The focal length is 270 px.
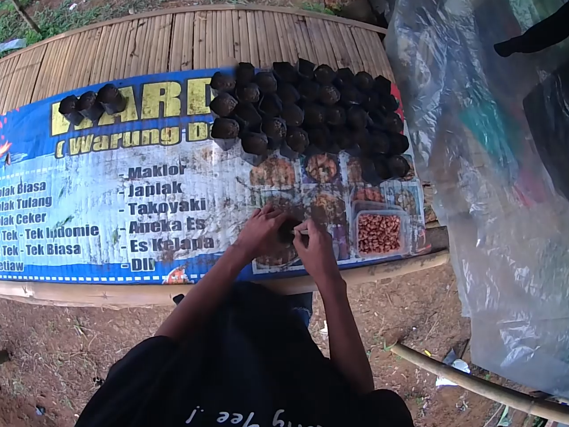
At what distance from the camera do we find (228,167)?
645 millimetres

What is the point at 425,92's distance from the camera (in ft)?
2.859

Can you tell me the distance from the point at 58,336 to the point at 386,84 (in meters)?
2.051

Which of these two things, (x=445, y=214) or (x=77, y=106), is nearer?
(x=77, y=106)

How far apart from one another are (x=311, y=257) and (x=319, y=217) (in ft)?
0.637

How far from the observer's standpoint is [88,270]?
54.0 centimetres

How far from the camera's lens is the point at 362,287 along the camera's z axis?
154.8 cm

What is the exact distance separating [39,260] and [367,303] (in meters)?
1.616

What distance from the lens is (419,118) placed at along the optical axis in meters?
0.963

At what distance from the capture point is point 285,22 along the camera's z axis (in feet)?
2.437

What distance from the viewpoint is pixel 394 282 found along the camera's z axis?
5.265 feet

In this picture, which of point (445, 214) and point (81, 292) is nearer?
point (81, 292)

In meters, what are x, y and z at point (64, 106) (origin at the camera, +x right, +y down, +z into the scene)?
(-0.573, -0.289, 0.503)

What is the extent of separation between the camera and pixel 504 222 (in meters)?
0.807

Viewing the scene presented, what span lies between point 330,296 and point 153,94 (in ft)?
2.150

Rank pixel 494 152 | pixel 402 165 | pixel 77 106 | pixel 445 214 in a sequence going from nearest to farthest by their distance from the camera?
pixel 77 106
pixel 402 165
pixel 494 152
pixel 445 214

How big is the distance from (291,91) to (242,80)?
0.415 ft

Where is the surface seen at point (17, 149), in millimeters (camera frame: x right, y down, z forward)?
(-792, -197, 503)

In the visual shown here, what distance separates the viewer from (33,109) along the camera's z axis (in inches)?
20.65

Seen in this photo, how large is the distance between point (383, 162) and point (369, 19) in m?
0.796

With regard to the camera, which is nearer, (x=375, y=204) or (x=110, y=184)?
(x=110, y=184)

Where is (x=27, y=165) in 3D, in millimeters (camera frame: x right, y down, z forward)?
(-736, -144, 516)

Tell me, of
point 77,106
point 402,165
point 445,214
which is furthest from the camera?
point 445,214
